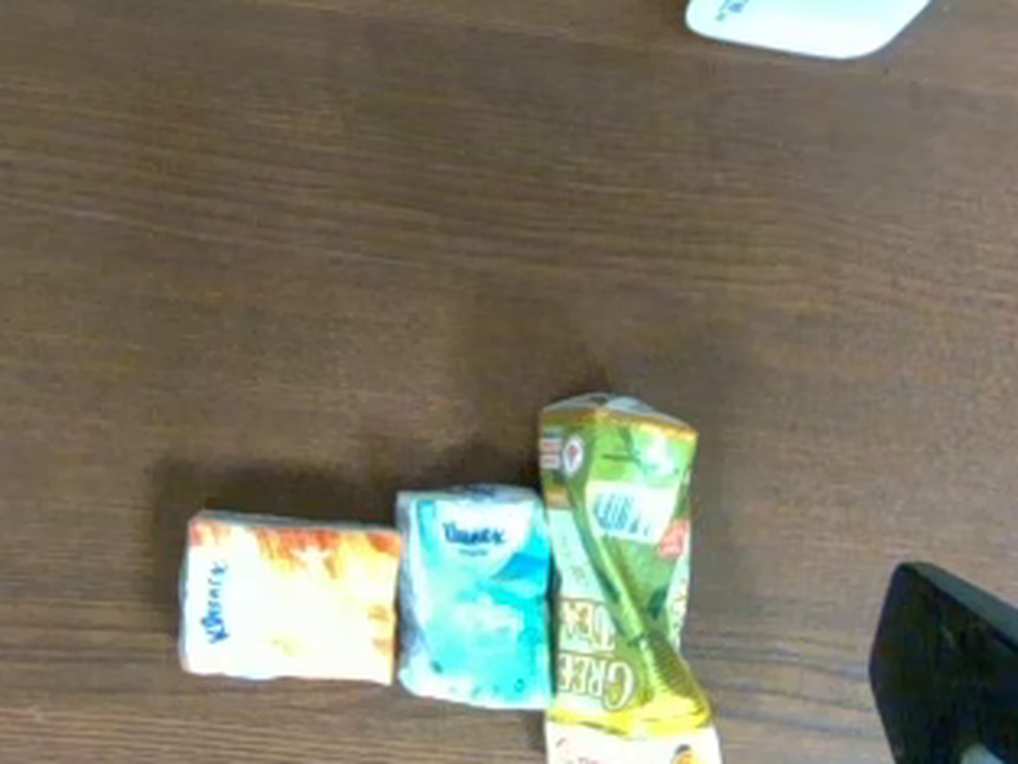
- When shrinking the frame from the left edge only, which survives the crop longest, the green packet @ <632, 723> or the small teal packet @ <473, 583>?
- the green packet
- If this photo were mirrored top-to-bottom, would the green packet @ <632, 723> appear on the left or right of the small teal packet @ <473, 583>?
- right
